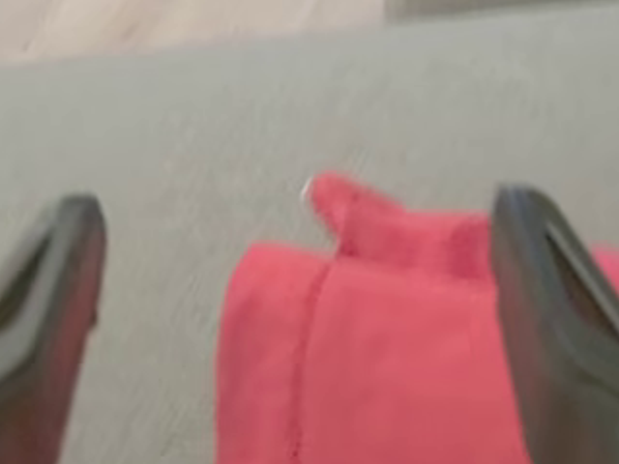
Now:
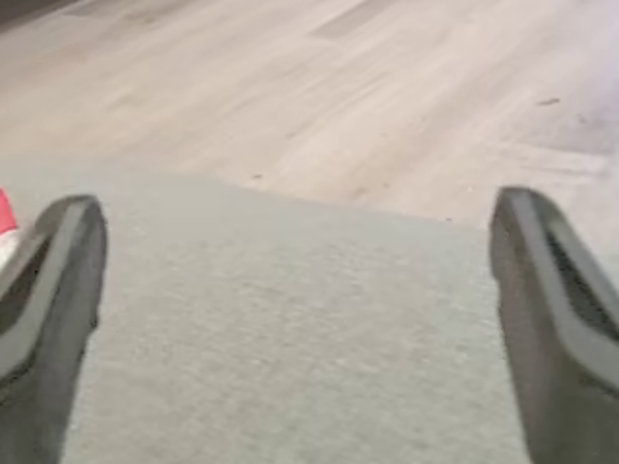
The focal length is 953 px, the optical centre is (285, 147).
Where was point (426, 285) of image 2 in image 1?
[48, 127]
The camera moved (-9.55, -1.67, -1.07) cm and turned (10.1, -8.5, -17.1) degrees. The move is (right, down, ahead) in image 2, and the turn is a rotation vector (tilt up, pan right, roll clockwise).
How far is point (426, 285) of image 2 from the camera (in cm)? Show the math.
Same point in image 1: (48, 127)
Lens distortion: small
Without the rotation = (48, 127) rotated by (-10.1, 8.5, 17.1) degrees = (182, 245)
Parallax in x = 182 − 426 = -244 px
Pixels from centre = 182 − 285 = -103 px
Depth = (focal length × move right − pixels from centre × move ahead) / parallax = (953 × (-9.55) − (-103) × (-1.07)) / (-244) = (-9101.15 − 110.21) / (-244) = -9211.36 / (-244) = 37.8 cm
